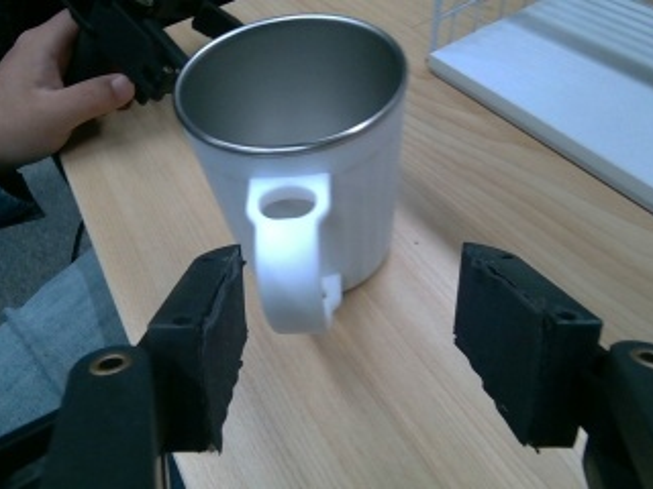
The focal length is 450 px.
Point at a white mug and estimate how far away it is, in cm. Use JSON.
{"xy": [290, 86], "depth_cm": 19.1}
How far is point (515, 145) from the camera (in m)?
0.269
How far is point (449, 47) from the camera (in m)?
0.312
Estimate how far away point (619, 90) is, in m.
0.267
